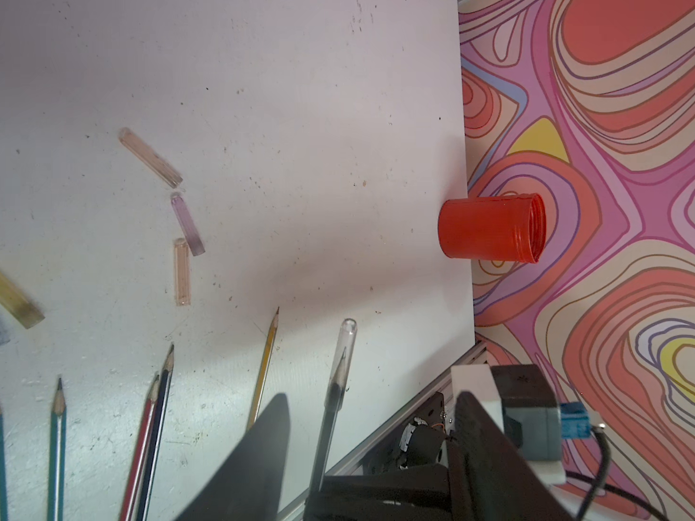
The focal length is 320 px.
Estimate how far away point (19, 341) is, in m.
0.197
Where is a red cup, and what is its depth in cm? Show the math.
Location: (490, 229)
Edge pixels: (492, 196), (492, 260)
Size in pixels = 260 - 196 = 64 px
Real size ≈ 9.9 cm
Distance = focal length · real size / size in pixels = 320 · 9.9 / 64 = 49.5 cm
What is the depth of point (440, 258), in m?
0.578
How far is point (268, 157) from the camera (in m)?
0.326
